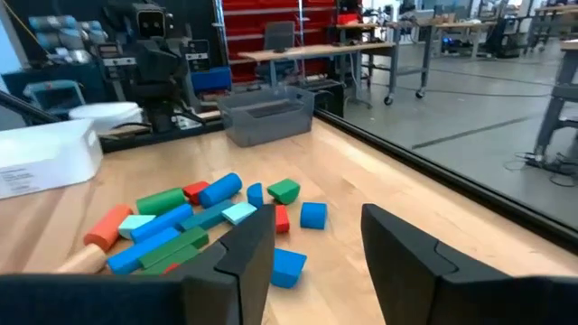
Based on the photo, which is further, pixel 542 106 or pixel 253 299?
pixel 542 106

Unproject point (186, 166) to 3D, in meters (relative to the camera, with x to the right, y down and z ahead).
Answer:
(-0.194, 0.003, 0.541)

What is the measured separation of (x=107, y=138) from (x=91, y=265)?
1.372 ft

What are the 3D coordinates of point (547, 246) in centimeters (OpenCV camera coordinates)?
(27.1, 8.6, 30.6)

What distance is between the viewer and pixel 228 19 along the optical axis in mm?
3951

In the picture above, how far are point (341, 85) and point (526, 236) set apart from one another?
2.388m

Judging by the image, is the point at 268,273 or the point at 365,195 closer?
the point at 268,273

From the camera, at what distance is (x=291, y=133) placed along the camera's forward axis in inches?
25.16

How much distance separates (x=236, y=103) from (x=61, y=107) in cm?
226.1

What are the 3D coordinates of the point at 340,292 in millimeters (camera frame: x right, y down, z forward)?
(46, 119, 273)

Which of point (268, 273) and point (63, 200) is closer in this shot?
point (268, 273)

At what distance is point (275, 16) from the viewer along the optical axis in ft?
13.520

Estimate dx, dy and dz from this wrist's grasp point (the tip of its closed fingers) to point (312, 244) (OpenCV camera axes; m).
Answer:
(0.014, 0.072, 0.224)

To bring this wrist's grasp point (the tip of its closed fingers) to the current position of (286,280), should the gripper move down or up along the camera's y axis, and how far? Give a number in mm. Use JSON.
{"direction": "down", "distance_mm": 90}

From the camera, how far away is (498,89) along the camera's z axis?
3.749 m

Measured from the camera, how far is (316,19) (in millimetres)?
4300

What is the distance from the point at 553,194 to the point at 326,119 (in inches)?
72.69

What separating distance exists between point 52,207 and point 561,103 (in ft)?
8.734

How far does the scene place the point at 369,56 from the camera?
3935 millimetres

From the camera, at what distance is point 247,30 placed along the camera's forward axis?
4065mm

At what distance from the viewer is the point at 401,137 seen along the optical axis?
265.3cm

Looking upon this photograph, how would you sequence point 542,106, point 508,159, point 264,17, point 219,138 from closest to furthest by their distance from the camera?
point 219,138 → point 508,159 → point 542,106 → point 264,17

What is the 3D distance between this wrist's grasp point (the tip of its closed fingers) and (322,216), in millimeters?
252

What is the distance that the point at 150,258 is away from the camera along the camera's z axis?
0.310 metres

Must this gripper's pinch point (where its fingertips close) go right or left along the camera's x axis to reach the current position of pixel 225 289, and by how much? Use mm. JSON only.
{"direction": "left", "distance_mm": 22}

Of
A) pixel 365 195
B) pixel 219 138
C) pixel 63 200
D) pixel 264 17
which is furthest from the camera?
pixel 264 17

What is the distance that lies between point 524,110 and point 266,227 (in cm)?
392.5
